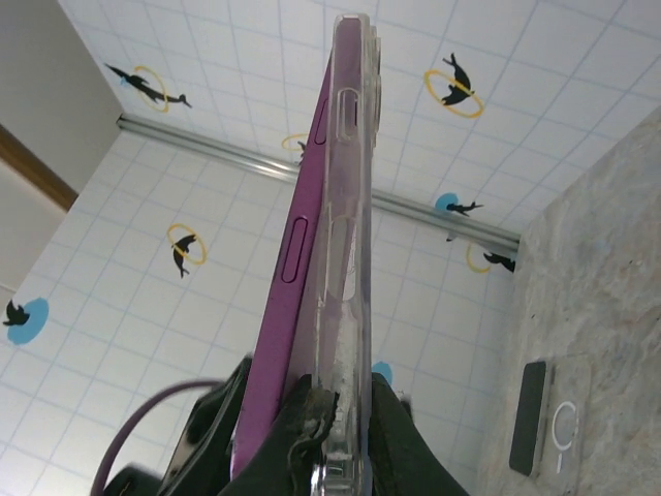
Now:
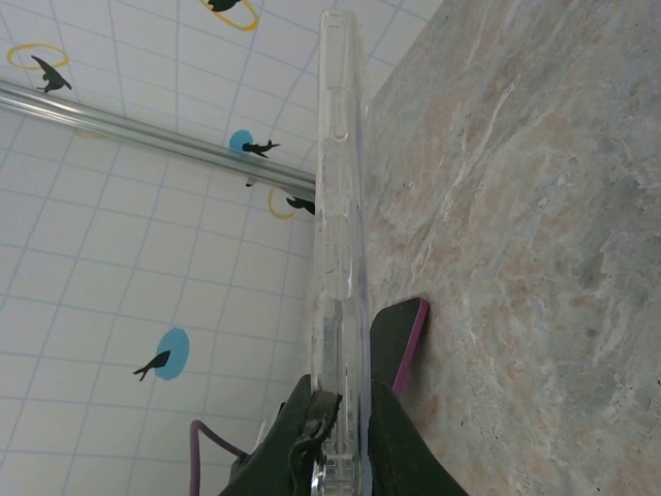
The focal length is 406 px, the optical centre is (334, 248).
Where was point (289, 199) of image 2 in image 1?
[486, 255]
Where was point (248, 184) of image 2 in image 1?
[448, 239]
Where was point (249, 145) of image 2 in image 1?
[453, 205]
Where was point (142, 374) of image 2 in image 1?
hidden
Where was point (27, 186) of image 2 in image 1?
[282, 236]
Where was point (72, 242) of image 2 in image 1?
hidden
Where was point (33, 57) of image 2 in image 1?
[298, 142]
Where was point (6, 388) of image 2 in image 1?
hidden
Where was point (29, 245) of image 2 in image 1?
hidden
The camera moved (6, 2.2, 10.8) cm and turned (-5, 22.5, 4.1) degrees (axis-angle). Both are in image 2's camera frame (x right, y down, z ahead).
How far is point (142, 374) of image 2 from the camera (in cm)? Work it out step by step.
In image 1: hidden, so can't triangulate
Depth ≈ 63.5 cm
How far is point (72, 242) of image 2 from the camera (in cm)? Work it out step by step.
In image 1: hidden, so can't triangulate
Depth ≈ 65.8 cm
